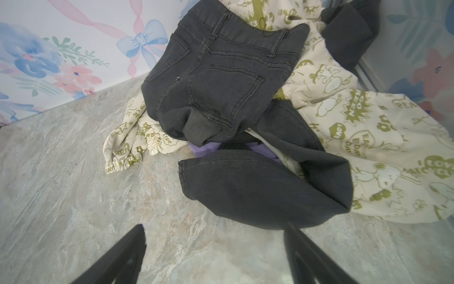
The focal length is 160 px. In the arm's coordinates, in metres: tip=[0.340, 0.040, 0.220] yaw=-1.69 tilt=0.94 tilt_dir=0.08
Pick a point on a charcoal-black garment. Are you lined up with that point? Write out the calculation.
Charcoal-black garment: pixel (213, 81)
Going straight down, the gripper lands at: (244, 225)
Gap right in the picture ≈ -0.026 m
Gap up in the picture ≈ 0.212 m
Picture right, in the arm's axes = (cos(yaw), sin(yaw)) = (cos(-1.69), sin(-1.69)) = (-0.119, -0.993)
Picture up, in the arm's axes = (-sin(yaw), cos(yaw)) = (0.993, -0.119)
Move = gap right · picture right + gap up · picture up = -0.026 · (-0.119, -0.993) + 0.212 · (0.993, -0.119) = (0.214, 0.001) m
New position = tip + move = (0.340, 0.040) + (0.214, 0.001) = (0.554, 0.041) m
Distance to move = √(0.214² + 0.001²) = 0.214 m
Lined up (within 0.02 m)? 0.214 ≥ 0.02, so no
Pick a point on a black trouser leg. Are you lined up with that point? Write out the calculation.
Black trouser leg: pixel (265, 187)
Going straight down, the gripper lands at: (244, 225)
Gap right in the picture ≈ 0.039 m
Gap up in the picture ≈ 0.046 m
Picture right, in the arm's axes = (cos(yaw), sin(yaw)) = (cos(-1.69), sin(-1.69)) = (-0.119, -0.993)
Picture up, in the arm's axes = (-sin(yaw), cos(yaw)) = (0.993, -0.119)
Move = gap right · picture right + gap up · picture up = 0.039 · (-0.119, -0.993) + 0.046 · (0.993, -0.119) = (0.041, -0.044) m
New position = tip + move = (0.340, 0.040) + (0.041, -0.044) = (0.381, -0.004) m
Distance to move = √(0.041² + (-0.044)²) = 0.060 m
Lined up (within 0.02 m)? 0.060 ≥ 0.02, so no
